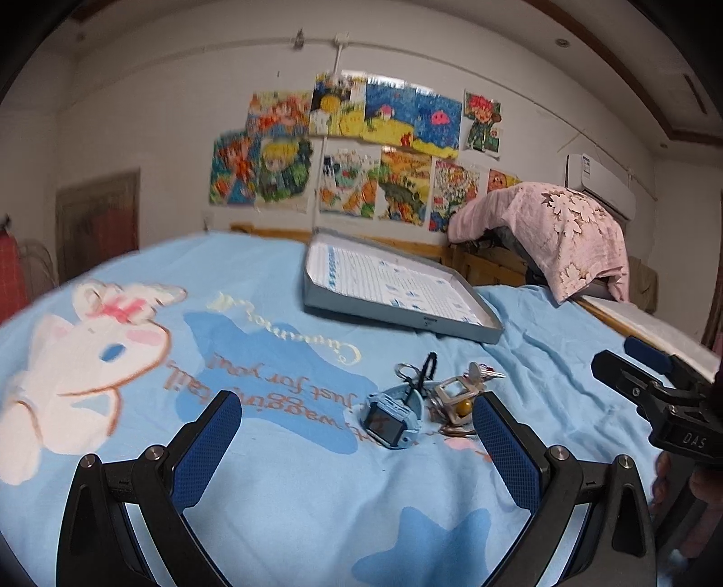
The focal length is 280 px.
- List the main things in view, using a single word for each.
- Tray, watch, keys, drawings, gripper
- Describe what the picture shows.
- A shallow tray, a watch and some keys lie on a cartoon-printed sheet in a room with colourful drawings on the wall, with black gripper jaws in the foreground.
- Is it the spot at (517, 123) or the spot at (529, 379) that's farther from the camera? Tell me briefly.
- the spot at (517, 123)
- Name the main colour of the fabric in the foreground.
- Light blue
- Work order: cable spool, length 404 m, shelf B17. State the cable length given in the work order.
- 404 m
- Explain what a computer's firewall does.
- It monitors network traffic and blocks connections that its rules do not allow.
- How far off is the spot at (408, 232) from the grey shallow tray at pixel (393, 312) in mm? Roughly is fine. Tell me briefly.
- Around 1024 mm.
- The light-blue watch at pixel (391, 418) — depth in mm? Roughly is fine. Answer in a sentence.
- The camera is 217 mm from the light-blue watch at pixel (391, 418).
